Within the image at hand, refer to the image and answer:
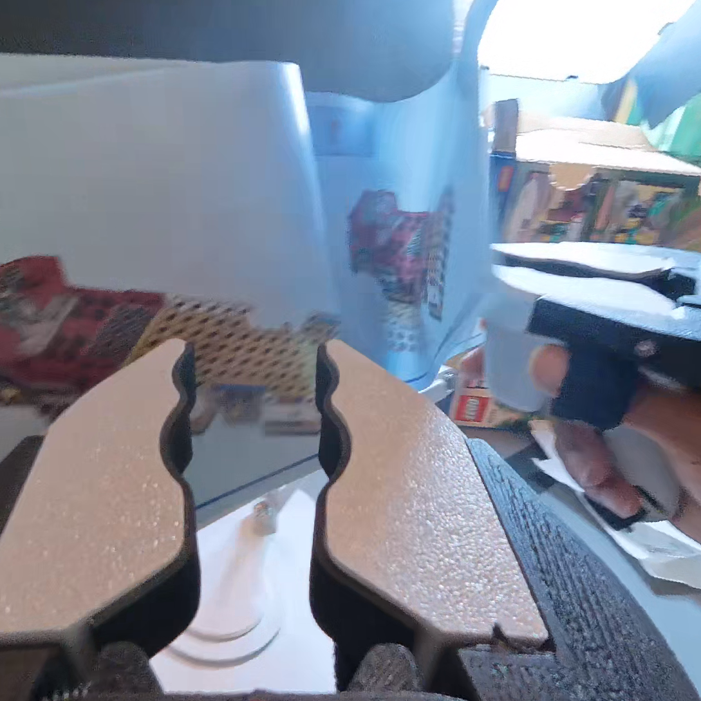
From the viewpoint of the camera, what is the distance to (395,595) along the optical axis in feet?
0.221

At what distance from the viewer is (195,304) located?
14.7 cm

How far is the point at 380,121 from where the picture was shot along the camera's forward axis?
23.1cm

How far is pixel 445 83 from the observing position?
264 millimetres

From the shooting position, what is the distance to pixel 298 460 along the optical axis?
173 millimetres

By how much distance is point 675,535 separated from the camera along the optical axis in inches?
16.46

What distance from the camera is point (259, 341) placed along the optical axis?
0.161 metres

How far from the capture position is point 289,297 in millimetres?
168

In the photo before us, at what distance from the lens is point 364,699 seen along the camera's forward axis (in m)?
0.051
